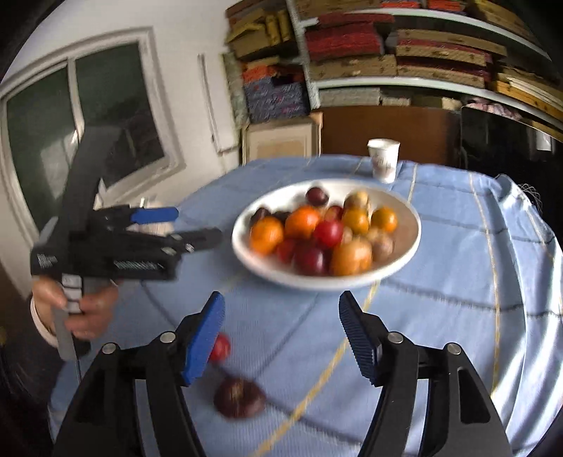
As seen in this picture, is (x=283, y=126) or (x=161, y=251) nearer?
(x=161, y=251)

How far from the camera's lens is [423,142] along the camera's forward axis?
0.934 metres

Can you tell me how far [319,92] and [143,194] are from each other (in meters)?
1.309

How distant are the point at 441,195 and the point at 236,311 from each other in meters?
0.429

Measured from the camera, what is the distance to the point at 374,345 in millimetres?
70

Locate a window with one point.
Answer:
(84, 116)

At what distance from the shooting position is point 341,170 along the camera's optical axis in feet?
1.742

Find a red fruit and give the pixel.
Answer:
[219, 347]

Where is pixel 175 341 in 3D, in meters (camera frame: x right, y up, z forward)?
(-0.041, -0.039, 0.070)

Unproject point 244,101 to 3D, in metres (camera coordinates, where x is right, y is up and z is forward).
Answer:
(-0.319, 1.147, 1.506)

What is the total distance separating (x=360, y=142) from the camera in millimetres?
1162

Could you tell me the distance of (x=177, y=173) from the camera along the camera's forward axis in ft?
4.257

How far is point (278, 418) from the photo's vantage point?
0.419 feet

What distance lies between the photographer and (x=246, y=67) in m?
1.336

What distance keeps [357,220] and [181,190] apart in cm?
139.2

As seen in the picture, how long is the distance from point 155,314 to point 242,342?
0.137 meters

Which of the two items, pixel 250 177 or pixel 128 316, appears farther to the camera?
pixel 250 177

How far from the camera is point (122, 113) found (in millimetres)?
919

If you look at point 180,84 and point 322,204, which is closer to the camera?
point 322,204
